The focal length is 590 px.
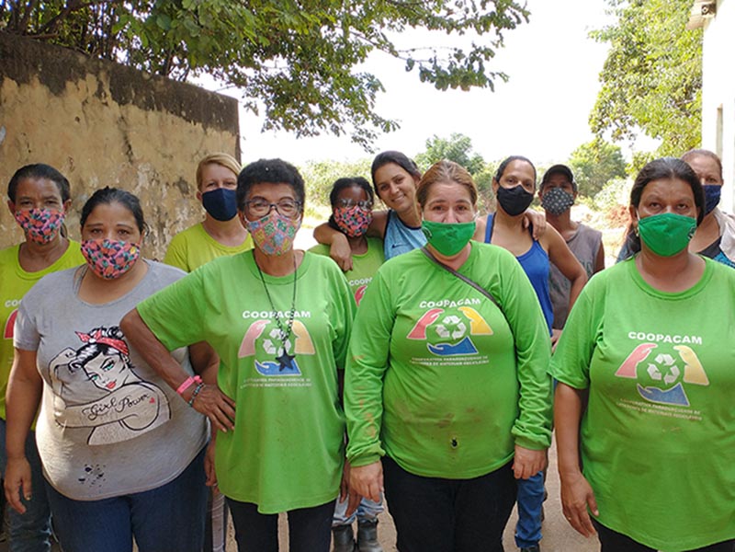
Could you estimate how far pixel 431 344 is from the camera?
2131 mm

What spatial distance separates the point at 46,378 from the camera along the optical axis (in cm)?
222

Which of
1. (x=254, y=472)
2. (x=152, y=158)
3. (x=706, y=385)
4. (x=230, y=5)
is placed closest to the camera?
(x=706, y=385)

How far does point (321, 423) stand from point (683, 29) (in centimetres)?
1469

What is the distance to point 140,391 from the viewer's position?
2248mm

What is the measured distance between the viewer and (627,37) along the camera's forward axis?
1850 cm

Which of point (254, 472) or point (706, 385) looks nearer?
point (706, 385)

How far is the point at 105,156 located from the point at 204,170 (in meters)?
2.10

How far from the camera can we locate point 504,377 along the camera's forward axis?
2.17 m

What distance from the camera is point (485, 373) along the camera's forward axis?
2139 mm

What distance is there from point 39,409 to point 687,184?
9.16 ft

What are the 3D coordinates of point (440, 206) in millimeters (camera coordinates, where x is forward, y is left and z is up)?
(2299, -287, 272)

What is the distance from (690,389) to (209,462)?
180 cm

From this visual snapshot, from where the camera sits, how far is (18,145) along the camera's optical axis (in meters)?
3.99

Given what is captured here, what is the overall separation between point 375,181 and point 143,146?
2.96 m

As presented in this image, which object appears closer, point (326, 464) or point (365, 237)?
point (326, 464)

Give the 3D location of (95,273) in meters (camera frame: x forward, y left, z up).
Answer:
(2.36, 1.10, 0.01)

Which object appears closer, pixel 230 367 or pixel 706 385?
pixel 706 385

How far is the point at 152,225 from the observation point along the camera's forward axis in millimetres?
5461

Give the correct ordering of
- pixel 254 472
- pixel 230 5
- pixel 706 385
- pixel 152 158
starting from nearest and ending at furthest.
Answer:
1. pixel 706 385
2. pixel 254 472
3. pixel 230 5
4. pixel 152 158

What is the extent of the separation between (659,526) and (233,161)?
8.67 ft

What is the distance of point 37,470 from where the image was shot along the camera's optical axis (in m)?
2.80

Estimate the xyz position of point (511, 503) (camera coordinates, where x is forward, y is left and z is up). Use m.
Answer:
(2.32, -0.57, -0.90)
